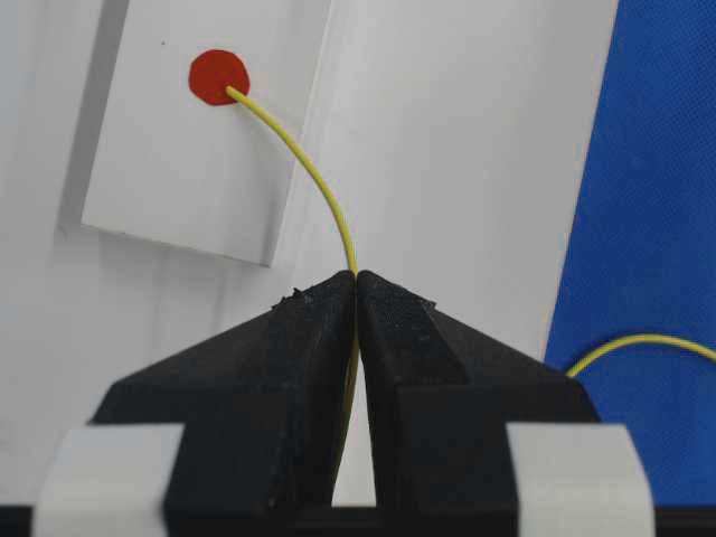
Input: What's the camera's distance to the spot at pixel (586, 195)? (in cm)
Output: Around 22.6 cm
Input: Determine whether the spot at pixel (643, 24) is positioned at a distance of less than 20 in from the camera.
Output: Yes
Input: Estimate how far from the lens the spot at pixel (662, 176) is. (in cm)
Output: Around 22.8 cm
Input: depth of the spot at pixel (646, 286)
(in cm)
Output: Around 22.9 cm
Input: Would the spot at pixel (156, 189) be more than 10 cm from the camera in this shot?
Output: Yes
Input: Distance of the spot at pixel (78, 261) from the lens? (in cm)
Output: Around 21.3 cm
